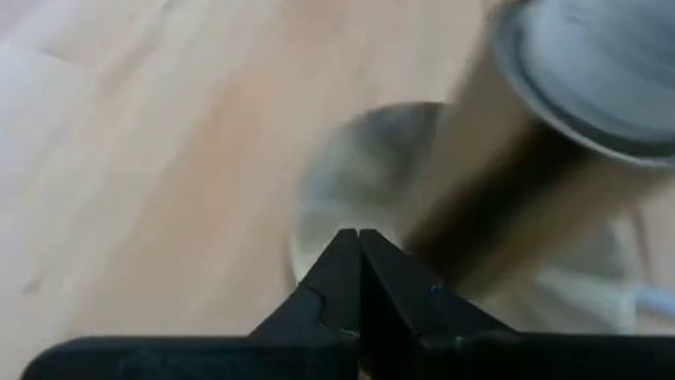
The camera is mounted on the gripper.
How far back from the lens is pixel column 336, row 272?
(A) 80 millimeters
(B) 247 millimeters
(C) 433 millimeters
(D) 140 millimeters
(A) 80 millimeters

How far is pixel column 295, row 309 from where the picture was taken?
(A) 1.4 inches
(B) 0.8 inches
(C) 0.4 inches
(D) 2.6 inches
(D) 2.6 inches

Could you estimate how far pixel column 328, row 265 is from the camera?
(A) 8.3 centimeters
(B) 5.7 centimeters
(A) 8.3 centimeters

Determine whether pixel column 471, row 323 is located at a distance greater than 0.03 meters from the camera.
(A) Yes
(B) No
(A) Yes

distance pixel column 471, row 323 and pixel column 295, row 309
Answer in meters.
0.026 meters

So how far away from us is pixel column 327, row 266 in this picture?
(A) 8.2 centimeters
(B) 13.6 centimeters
(A) 8.2 centimeters

